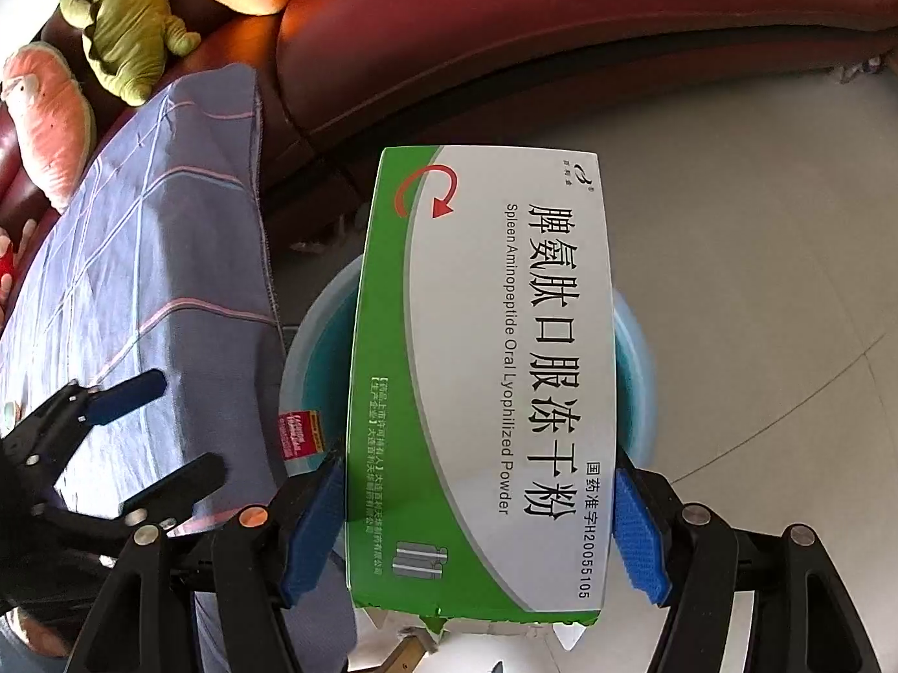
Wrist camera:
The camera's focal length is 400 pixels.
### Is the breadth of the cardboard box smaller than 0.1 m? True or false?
true

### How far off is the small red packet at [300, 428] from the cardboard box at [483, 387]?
approx. 0.19 m

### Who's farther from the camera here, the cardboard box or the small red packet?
the small red packet

